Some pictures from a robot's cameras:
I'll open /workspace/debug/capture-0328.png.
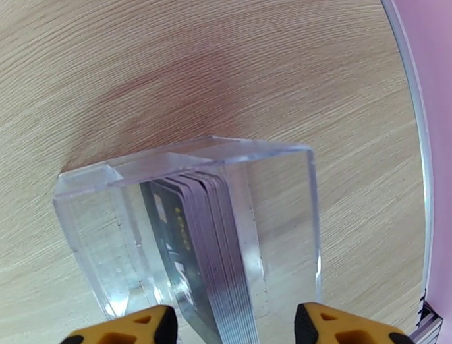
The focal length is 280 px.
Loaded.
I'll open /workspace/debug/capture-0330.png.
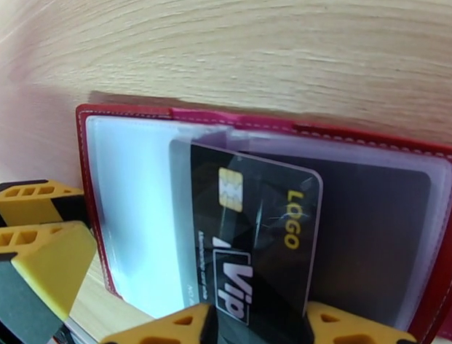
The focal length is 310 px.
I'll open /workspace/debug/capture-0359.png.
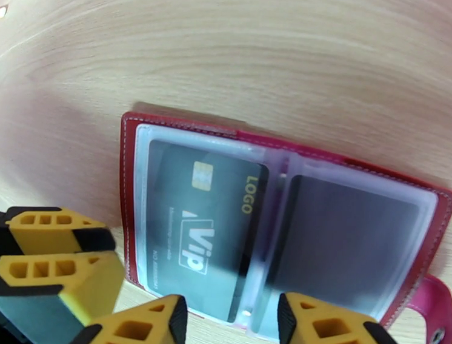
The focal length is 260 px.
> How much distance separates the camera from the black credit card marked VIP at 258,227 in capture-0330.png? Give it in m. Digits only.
0.079
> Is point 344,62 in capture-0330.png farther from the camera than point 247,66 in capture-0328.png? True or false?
false
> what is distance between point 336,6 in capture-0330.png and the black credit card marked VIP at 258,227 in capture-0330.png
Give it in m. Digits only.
0.061
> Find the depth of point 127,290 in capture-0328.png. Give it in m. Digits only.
0.145
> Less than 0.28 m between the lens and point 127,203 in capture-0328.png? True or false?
true
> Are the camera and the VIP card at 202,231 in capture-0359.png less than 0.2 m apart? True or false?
true
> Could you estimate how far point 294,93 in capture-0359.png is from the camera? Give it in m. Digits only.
0.091
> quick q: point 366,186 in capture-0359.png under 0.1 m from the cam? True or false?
true
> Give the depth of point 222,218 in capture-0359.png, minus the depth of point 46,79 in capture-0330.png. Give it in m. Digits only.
-0.053
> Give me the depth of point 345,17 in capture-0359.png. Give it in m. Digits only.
0.076
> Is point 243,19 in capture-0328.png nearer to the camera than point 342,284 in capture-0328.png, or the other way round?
point 243,19 in capture-0328.png
